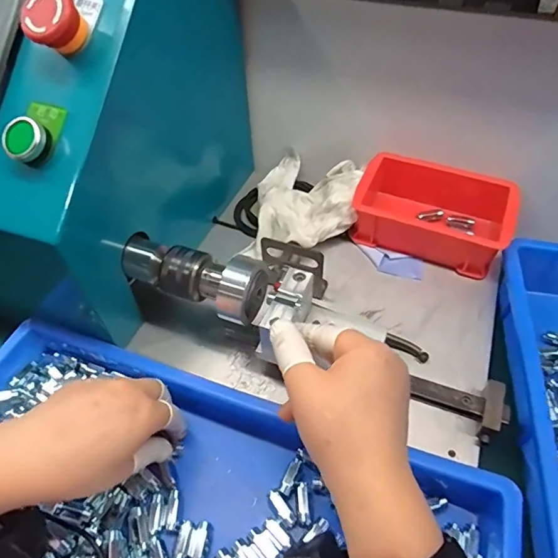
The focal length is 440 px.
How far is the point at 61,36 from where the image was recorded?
282 millimetres

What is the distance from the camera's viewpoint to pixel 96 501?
1.077 feet

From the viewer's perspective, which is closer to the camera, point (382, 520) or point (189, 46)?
point (382, 520)

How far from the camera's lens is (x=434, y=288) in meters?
0.432

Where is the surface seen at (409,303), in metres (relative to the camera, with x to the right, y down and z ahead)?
(0.124, 0.024, 0.421)

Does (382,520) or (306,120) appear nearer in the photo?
(382,520)

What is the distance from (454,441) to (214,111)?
16.00 inches

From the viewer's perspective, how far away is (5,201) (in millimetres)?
311

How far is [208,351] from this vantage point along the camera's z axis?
15.66 inches

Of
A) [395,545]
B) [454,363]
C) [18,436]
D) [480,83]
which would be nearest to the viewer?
[395,545]

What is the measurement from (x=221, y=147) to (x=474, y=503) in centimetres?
43.5

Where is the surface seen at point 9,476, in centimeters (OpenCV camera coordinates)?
(-15.1, 11.1, 24.7)

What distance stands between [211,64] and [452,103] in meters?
0.249

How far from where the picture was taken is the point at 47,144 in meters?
0.297

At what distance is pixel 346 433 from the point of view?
0.231 meters

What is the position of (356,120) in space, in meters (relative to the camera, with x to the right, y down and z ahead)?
(0.086, -0.176, 0.490)

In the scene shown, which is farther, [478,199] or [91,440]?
[478,199]

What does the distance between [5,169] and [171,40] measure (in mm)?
204

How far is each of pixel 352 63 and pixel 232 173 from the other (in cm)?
18.7

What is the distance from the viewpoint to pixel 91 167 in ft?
1.464

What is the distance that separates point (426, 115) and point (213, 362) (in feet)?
1.087

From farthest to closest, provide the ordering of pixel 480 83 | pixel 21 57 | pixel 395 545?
pixel 480 83 → pixel 21 57 → pixel 395 545

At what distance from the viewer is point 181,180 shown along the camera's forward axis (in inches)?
20.55
